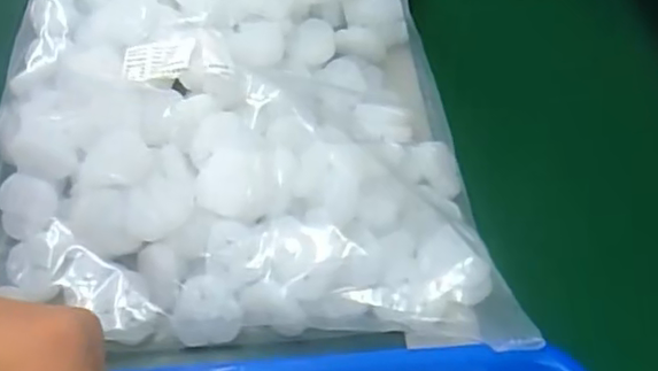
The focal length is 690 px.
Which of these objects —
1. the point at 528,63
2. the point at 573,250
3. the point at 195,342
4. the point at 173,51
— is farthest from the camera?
the point at 573,250

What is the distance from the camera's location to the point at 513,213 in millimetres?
708

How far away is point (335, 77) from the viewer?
45.6 centimetres

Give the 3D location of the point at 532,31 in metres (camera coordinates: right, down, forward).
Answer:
(0.175, -0.134, 0.610)

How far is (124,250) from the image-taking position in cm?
36.6

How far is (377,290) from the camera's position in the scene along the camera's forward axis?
1.161ft

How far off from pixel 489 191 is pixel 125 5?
16.04 inches

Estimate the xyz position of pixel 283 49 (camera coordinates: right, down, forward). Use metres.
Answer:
(-0.031, -0.091, 0.453)

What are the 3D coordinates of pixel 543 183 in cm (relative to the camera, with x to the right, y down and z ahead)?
(20.2, -0.4, 68.0)

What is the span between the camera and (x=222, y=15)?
0.438 m

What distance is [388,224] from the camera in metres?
0.391

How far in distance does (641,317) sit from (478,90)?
0.913 ft

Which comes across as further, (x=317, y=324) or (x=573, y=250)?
(x=573, y=250)

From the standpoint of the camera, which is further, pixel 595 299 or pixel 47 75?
pixel 595 299

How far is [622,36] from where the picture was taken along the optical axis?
619 mm

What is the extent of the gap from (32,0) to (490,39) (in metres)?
0.386

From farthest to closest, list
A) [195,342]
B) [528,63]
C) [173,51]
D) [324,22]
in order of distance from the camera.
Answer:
1. [528,63]
2. [324,22]
3. [173,51]
4. [195,342]

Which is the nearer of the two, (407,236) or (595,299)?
(407,236)

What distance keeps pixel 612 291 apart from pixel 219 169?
485mm

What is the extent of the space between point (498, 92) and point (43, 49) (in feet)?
1.313

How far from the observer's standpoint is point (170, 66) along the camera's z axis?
398 mm

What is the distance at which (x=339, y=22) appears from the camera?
47.7cm

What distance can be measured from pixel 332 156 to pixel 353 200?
0.027m
